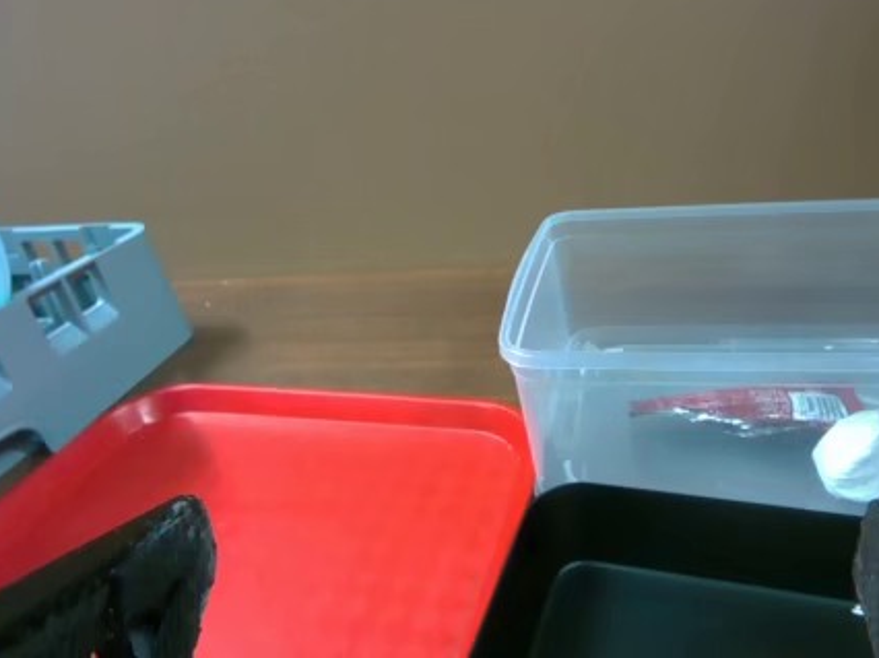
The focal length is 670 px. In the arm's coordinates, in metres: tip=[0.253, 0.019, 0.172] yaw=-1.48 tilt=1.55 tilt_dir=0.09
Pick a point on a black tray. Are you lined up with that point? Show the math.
Black tray: pixel (648, 574)
Going straight down, the gripper lands: below the picture
Gap right in the picture ≈ 0.036 m
Gap up in the picture ≈ 0.148 m
Picture right, in the arm's axes = (cos(yaw), sin(yaw)) = (cos(-1.48), sin(-1.48)) = (0.091, -0.996)
Picture up, in the arm's axes = (-sin(yaw), cos(yaw)) = (0.996, 0.091)
Move = gap right * picture right + gap up * picture up = 0.036 * (0.091, -0.996) + 0.148 * (0.996, 0.091) = (0.151, -0.022) m
Goal = tip + move = (0.253, 0.019) + (0.151, -0.022) = (0.404, -0.003) m
Length of the move = sqrt(0.151^2 + (-0.022)^2) = 0.153 m
Lined up (within 0.02 m)? 0.153 >= 0.02, so no
